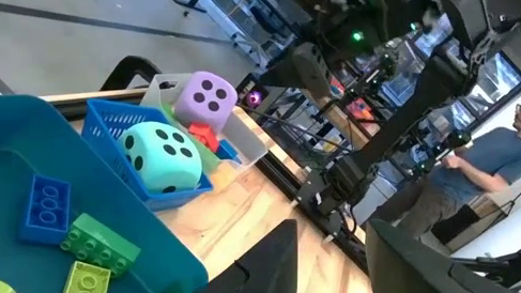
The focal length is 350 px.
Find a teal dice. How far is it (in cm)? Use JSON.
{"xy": [161, 153], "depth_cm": 39.7}
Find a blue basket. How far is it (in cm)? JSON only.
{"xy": [113, 117], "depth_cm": 44.3}
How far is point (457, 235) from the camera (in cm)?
456.5
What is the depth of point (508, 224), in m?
4.02
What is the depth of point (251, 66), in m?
4.39
